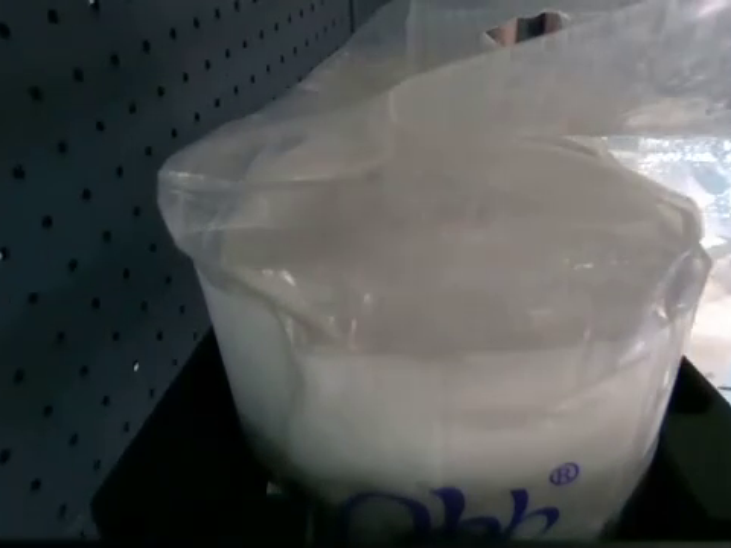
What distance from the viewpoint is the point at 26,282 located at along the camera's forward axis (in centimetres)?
24.6

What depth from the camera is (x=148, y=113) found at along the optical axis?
0.314 m

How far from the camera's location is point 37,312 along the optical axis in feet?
0.828

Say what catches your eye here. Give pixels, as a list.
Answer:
- rounded roll tops (451, 350)

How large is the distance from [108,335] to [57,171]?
0.096 m

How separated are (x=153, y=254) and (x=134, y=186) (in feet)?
0.147

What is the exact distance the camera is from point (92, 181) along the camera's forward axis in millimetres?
278

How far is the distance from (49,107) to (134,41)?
0.075 metres

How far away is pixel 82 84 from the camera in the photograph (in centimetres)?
26.9

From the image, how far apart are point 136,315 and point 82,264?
5.1cm

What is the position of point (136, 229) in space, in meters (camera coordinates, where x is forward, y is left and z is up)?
(0.311, 0.140, 0.027)

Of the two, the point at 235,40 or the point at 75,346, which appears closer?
the point at 75,346

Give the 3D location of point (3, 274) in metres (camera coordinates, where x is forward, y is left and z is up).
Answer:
(0.235, 0.166, 0.000)

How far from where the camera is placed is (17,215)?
0.240 m

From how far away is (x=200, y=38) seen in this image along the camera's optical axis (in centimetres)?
35.8

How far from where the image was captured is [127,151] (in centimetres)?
30.0
